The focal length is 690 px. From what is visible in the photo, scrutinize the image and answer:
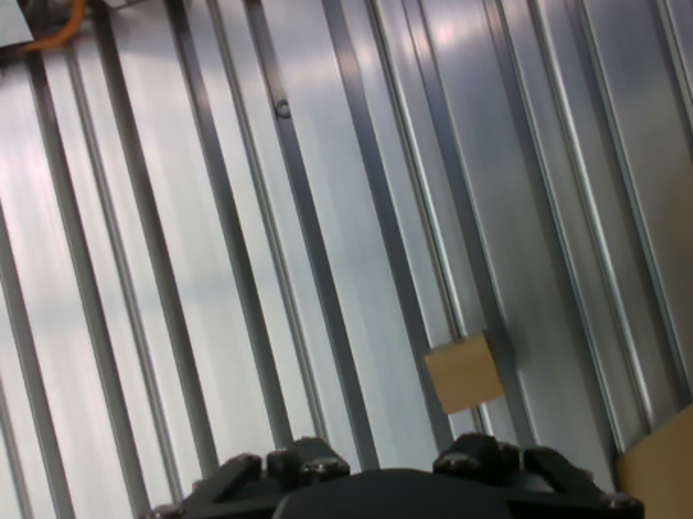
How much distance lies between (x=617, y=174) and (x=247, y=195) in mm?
189

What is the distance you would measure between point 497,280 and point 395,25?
141 mm

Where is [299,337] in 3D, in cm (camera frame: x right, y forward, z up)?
(-2.4, 35.5, -4.0)

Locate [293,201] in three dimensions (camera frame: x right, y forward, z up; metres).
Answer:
(-0.027, 0.357, 0.030)

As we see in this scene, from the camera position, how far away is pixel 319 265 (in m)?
0.355

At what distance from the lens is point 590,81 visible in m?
0.339

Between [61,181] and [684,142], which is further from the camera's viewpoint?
[61,181]

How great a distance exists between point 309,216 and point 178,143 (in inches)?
3.07

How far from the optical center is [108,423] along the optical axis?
366 mm

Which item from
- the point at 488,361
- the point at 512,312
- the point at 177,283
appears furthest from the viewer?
the point at 177,283

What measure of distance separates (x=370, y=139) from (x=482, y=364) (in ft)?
0.417

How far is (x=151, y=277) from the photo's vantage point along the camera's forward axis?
36.6cm

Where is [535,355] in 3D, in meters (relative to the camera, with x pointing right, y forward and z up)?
(0.095, 0.339, -0.048)

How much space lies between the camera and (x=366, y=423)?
349mm

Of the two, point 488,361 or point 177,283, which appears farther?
point 177,283

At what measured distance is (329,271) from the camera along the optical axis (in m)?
0.354

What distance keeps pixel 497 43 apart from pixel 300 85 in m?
0.103

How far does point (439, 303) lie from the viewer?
1.136 ft

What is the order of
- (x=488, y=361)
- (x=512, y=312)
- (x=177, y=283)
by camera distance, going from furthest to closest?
1. (x=177, y=283)
2. (x=512, y=312)
3. (x=488, y=361)

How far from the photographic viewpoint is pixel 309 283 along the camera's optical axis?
0.355m

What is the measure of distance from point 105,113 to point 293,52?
0.337 feet

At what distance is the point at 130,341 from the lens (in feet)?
1.201

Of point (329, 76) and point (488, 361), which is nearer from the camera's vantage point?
point (488, 361)
